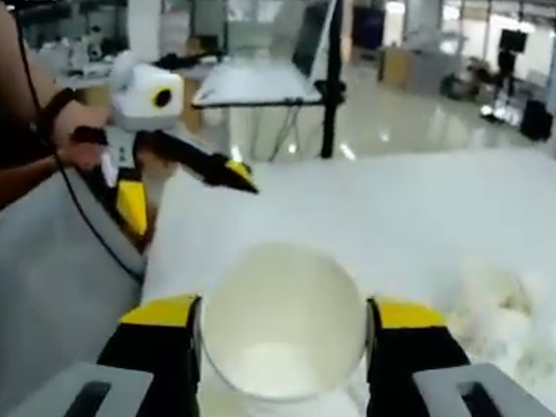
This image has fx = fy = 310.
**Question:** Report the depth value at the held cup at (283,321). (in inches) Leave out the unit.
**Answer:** 4.3

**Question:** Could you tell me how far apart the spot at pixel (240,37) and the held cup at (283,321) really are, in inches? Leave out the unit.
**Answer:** 233.2

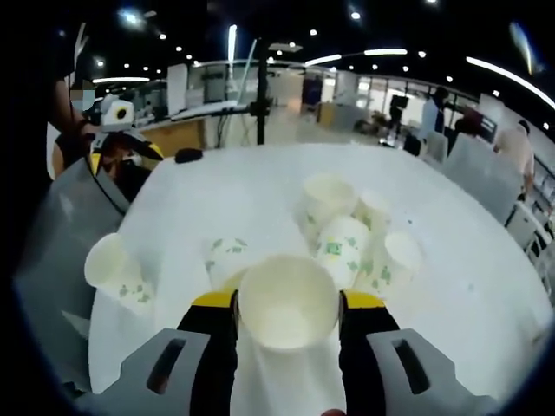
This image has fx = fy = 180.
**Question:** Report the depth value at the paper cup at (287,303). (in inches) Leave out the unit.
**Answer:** 4.3

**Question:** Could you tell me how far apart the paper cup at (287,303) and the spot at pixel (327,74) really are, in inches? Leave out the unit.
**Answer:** 239.6

